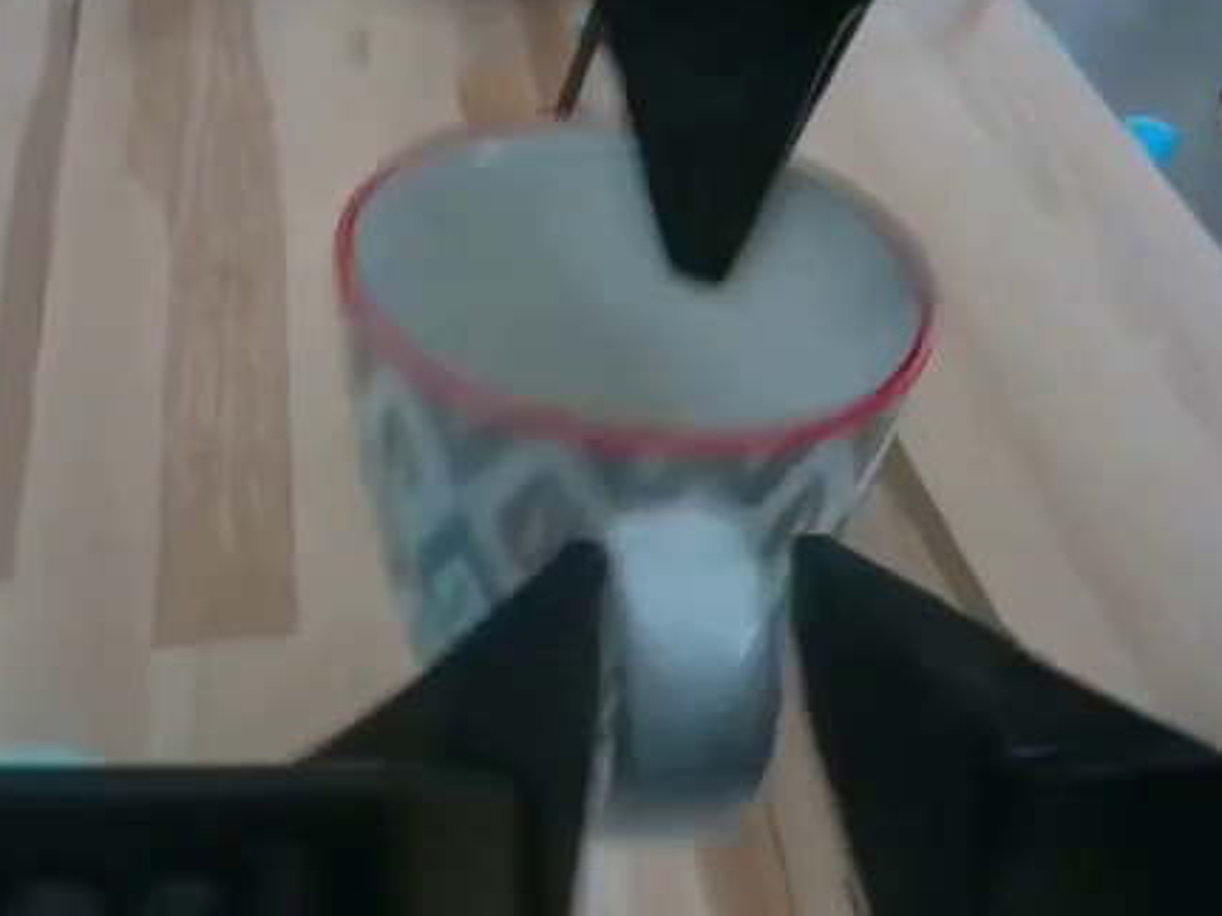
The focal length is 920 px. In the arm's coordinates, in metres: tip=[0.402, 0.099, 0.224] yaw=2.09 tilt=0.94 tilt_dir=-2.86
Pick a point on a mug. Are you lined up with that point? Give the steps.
Mug: at (557, 432)
Where the gripper would land if it went straight down: (696, 565)
Gap right in the picture ≈ -0.020 m
Gap up in the picture ≈ 0.009 m
Picture right, in the arm's axes = (cos(yaw), sin(yaw)) = (cos(2.09), sin(2.09)) = (-0.496, 0.868)
Picture up, in the arm's axes = (-sin(yaw), cos(yaw)) = (-0.868, -0.496)
Move = gap right * picture right + gap up * picture up = -0.020 * (-0.496, 0.868) + 0.009 * (-0.868, -0.496) = (0.002, -0.022) m
New position = tip + move = (0.402, 0.099) + (0.002, -0.022) = (0.404, 0.077) m
Distance to move = sqrt(0.002^2 + (-0.022)^2) = 0.022 m
Lined up (within 0.02 m)? 0.022 >= 0.02, so no
